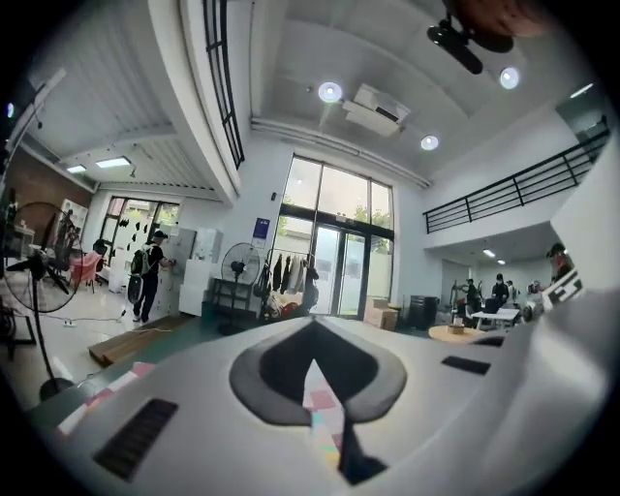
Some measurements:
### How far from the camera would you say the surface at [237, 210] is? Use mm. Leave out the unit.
3041

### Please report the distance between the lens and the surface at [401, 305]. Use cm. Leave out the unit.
362.9

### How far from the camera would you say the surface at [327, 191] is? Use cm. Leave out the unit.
404.0

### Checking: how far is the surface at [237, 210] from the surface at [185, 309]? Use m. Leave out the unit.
2.272

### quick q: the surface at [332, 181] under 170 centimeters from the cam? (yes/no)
no

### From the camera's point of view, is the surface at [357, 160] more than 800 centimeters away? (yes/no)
no

